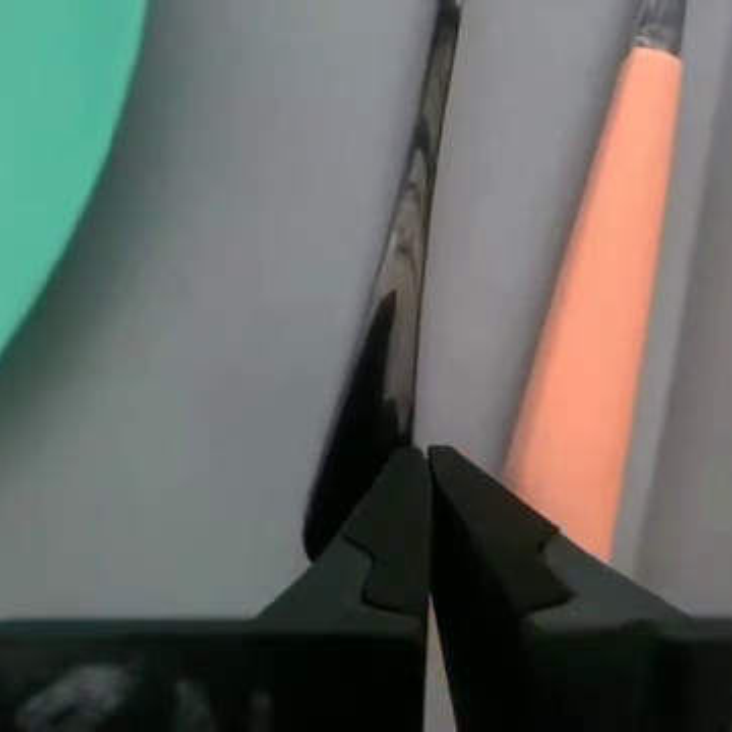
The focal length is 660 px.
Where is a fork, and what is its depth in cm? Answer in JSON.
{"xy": [596, 306], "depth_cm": 10.8}
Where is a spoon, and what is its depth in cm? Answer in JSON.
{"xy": [413, 242], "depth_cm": 11.2}
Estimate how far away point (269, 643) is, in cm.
3.3
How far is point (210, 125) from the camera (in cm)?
11.4
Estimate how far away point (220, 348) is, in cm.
11.2
